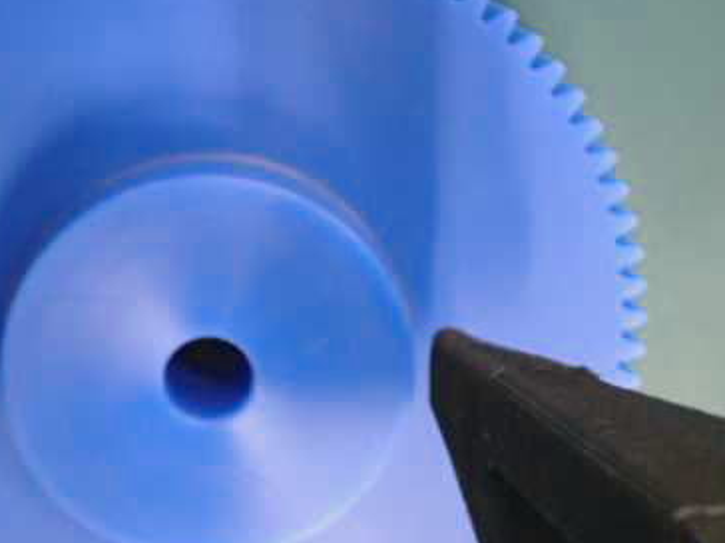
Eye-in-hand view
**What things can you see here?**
A blue toothed gear with a round raised hub, and a dark pointed gripper finger in front of a plain greenish-grey background.

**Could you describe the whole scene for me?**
A close-up shows a blue gear with teeth along its curved outer edge and a smooth round hub with a dark hole in the middle. A dark, tapered gripper finger reaches in from the lower right, near the hub. The background is a plain, blurry greenish grey.

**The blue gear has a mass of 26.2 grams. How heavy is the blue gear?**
26.2 grams

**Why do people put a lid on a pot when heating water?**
A lid traps heat and steam, so the water boils sooner and uses less energy.

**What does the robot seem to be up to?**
Possibly approaching or handling a gear

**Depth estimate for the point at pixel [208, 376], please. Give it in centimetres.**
17.7

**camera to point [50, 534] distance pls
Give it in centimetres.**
17.6

